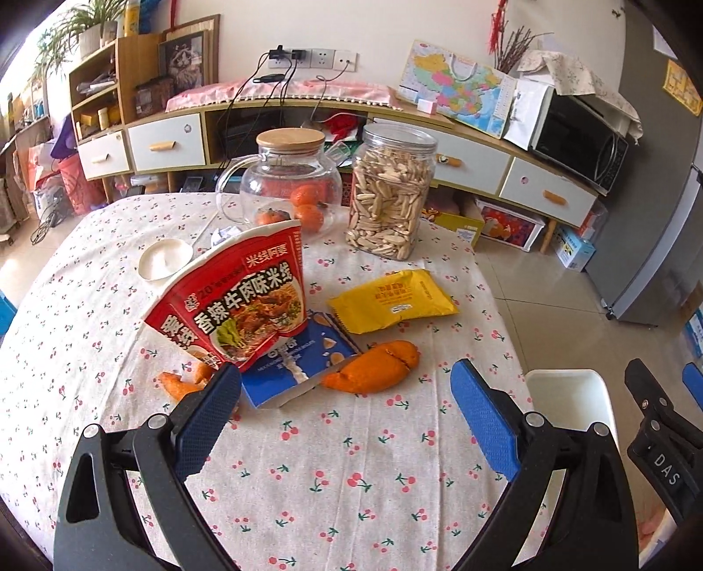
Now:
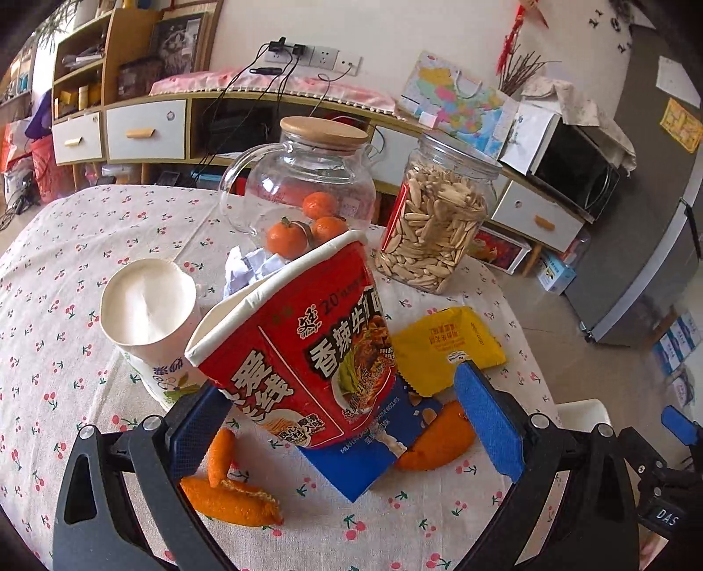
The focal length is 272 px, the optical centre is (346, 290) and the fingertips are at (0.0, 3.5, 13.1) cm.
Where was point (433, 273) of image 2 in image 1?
[390, 242]
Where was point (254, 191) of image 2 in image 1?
[246, 191]
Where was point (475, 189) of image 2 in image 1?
[421, 167]
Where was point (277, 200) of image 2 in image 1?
[266, 196]
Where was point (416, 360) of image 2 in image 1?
[355, 310]
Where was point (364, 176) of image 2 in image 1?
[329, 169]
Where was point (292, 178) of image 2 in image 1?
[272, 178]
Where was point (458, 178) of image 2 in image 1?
[408, 160]
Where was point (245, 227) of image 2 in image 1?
[244, 219]
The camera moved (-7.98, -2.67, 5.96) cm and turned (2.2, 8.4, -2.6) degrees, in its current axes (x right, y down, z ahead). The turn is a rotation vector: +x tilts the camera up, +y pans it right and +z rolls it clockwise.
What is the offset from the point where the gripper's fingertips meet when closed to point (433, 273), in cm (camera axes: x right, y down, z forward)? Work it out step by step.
In image 1: (390, 242)
Lens distortion: small
Corrected for the turn = (390, 242) rotated by (-2.2, -8.4, 2.6) degrees = (351, 254)
Shift in x = 351 - 433 = -82 px
Pixels from centre = 351 - 346 = 5 px
Depth = (focal length × move right - pixels from centre × move ahead) / shift = (272 × (-7.98) - 5 × 5.96) / (-82) = (-2170.56 - 29.8) / (-82) = -2200.36 / (-82) = 26.8 cm
Right of the camera ≈ 8.9 cm
Down from the camera ≈ -1.7 cm
From the fingertips = (right, down, depth) - fingertips = (8.9, -1.7, 26.8) - (0.0, 3.5, 13.1) = (8.9, -5.2, 13.7) cm
Between the fingers? no
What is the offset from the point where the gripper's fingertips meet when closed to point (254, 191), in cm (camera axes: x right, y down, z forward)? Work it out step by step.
In image 1: (246, 191)
Lens distortion: too large to triangulate
Depth ≈ 22.9 cm
Right of the camera ≈ -8.5 cm
Down from the camera ≈ -9.2 cm
From the fingertips = (right, down, depth) - fingertips = (-8.5, -9.2, 22.9) - (0.0, 3.5, 13.1) = (-8.5, -12.7, 9.8) cm
Between the fingers? no
